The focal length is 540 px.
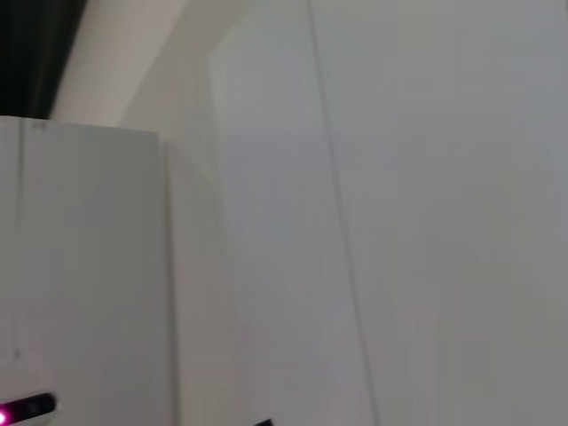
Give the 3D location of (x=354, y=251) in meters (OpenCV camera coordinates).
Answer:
(0.093, 0.053, 0.772)

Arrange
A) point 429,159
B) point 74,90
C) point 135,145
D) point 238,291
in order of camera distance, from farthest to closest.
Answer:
point 74,90, point 135,145, point 238,291, point 429,159

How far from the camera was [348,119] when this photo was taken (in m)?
0.785

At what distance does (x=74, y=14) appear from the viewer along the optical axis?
256.6cm

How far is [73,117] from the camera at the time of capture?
2606 millimetres

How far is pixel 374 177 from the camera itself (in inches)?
29.09

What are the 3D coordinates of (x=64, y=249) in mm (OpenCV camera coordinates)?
(-561, 87, 1347)

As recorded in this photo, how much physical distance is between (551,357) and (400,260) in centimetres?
21.7

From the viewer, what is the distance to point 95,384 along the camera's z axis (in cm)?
129.9

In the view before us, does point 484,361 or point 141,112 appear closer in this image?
point 484,361

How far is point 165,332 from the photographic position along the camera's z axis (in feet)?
4.554

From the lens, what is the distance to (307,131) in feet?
2.866

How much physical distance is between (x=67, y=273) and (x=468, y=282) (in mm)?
1046

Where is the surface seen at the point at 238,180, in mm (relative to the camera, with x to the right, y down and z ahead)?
(-105, -70, 1086)

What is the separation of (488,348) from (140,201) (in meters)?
1.073

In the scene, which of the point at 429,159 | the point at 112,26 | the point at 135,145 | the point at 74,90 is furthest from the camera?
the point at 74,90

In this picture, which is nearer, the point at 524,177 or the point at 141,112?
the point at 524,177

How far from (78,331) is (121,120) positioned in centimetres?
83.8

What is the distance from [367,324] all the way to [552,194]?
0.316 m

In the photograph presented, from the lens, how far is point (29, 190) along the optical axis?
4.422 feet

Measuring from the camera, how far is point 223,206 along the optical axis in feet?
3.766

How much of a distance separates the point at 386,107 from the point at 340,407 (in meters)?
0.438

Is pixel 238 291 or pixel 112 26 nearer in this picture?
pixel 238 291
